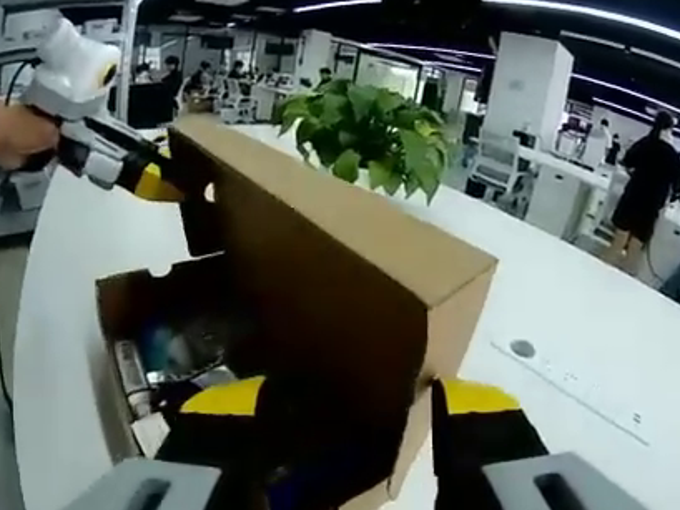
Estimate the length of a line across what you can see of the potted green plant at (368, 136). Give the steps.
Physical span ≈ 35.6 cm
Edge pixels: (278, 107), (446, 161)
Apparent span = √((446 - 278)² + (161 - 107)²) = 176 px
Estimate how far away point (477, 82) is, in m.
5.52
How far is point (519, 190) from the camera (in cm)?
316.6
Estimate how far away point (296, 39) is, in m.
6.16
